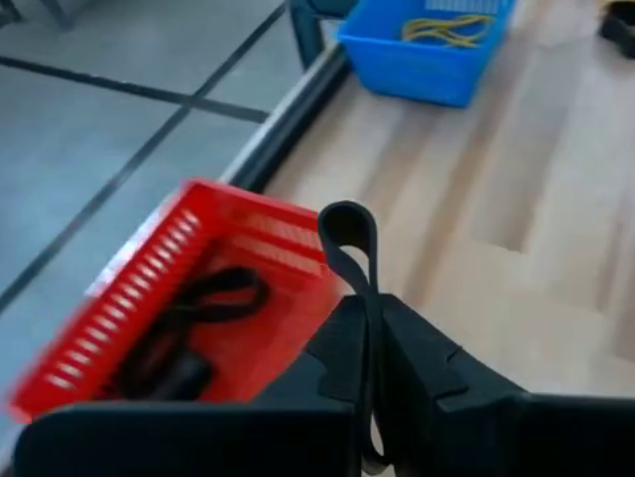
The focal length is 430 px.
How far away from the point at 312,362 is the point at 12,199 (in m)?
2.19

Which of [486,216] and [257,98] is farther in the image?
[257,98]

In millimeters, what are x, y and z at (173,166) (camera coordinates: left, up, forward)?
(574, 288, 1734)

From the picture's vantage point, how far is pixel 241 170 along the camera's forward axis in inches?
12.54

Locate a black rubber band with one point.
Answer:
(351, 243)

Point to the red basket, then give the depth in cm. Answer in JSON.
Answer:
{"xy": [176, 318], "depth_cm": 25.1}

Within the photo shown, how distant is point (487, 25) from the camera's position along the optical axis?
1.216 ft

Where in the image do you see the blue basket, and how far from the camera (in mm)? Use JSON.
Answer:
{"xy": [429, 53], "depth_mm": 297}

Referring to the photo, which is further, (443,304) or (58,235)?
(58,235)

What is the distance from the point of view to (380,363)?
87 mm

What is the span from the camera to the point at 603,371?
204 mm

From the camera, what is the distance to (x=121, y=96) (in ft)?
7.06

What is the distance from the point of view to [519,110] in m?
0.32

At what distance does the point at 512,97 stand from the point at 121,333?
320 millimetres

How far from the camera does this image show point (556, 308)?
0.23 meters

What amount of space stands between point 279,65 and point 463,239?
192.5 centimetres

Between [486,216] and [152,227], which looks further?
[486,216]

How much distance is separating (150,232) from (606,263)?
259mm

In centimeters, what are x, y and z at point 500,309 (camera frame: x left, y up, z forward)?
(-10.2, -3.9, 23.4)

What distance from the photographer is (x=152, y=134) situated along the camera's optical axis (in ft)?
6.23
